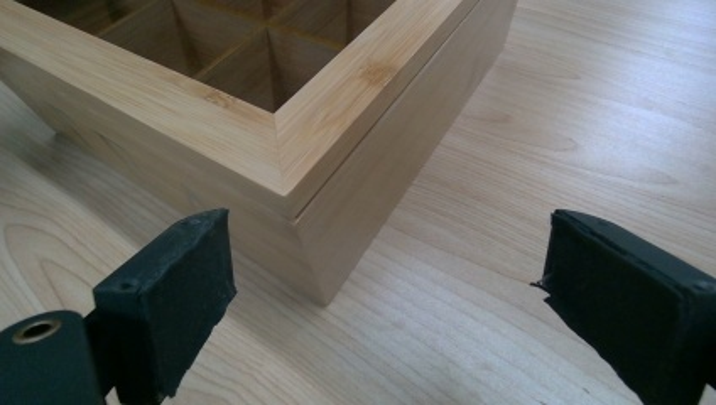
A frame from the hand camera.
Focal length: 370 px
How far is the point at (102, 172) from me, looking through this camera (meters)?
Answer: 0.228
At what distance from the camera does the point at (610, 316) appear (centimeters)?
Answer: 7.3
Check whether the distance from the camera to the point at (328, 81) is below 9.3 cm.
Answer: Nope.
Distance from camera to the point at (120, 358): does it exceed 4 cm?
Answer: Yep.
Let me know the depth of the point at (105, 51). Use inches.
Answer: 5.8
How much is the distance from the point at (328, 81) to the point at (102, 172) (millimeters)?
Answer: 181
